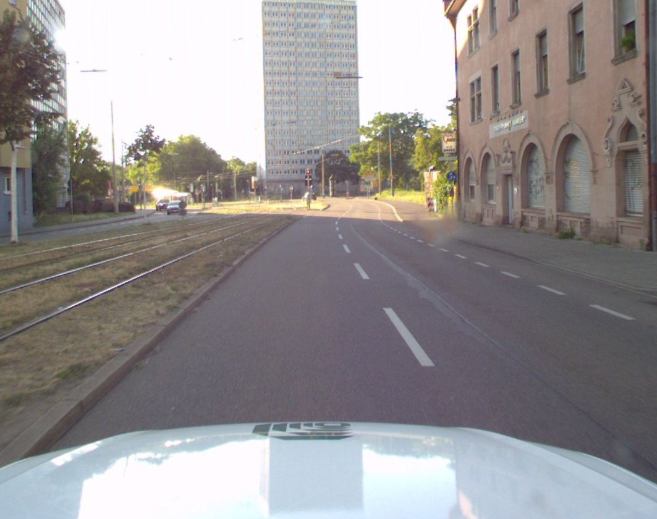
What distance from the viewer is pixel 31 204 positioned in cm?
3728

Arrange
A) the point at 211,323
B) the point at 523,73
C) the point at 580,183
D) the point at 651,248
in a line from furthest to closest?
the point at 523,73 > the point at 580,183 > the point at 651,248 > the point at 211,323

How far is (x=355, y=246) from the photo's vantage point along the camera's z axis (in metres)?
20.3

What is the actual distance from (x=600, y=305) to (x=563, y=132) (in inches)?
480

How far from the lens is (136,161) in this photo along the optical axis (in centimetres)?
3404

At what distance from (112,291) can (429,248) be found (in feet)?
40.6

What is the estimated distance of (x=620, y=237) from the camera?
54.1 feet

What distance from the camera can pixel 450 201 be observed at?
3495cm

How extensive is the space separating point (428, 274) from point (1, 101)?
14483mm

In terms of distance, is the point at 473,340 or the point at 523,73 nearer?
the point at 473,340

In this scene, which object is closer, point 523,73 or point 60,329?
point 60,329

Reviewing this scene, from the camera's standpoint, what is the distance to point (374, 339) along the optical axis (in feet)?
22.2

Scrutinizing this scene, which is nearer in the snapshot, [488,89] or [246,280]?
[246,280]

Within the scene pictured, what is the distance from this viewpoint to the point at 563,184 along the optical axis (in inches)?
809

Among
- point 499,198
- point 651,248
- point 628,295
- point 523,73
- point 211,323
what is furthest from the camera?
point 499,198

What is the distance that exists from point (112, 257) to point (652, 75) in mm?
13335

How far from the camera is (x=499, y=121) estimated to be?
26.6 m

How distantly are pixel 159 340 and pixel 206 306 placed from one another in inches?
85.3

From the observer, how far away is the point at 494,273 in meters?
12.7

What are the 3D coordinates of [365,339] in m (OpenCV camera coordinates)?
(0.39, 0.84, 6.78)

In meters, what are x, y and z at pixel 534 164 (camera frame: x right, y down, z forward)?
(7.81, -3.65, 23.13)

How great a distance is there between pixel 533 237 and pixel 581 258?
6.61 meters

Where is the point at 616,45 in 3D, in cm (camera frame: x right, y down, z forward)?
(758, -562, 1581)
